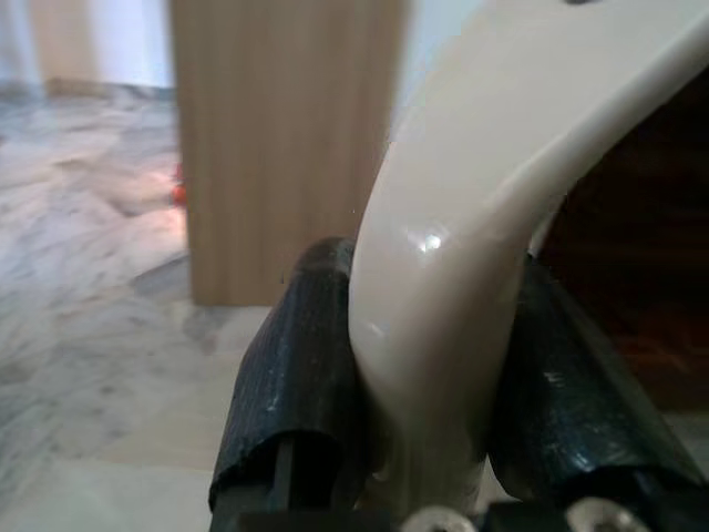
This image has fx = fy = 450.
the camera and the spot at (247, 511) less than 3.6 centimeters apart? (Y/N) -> N
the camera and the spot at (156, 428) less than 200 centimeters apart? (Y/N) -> Y
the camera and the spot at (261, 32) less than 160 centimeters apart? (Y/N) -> Y
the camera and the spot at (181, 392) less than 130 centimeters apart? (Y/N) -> Y
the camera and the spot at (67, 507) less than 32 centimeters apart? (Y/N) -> N
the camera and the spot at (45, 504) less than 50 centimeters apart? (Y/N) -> N
